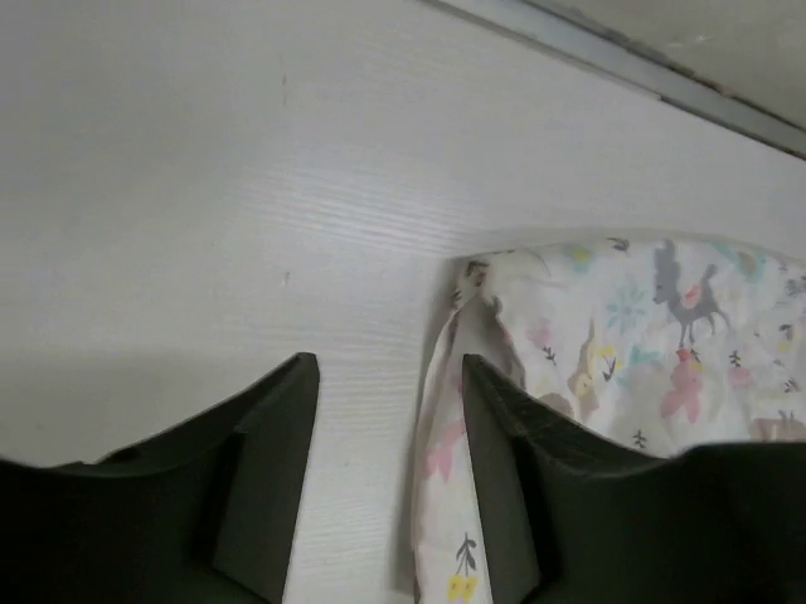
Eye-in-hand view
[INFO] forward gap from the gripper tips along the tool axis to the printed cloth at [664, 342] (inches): 5.7
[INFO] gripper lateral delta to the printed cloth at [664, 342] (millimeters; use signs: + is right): 215
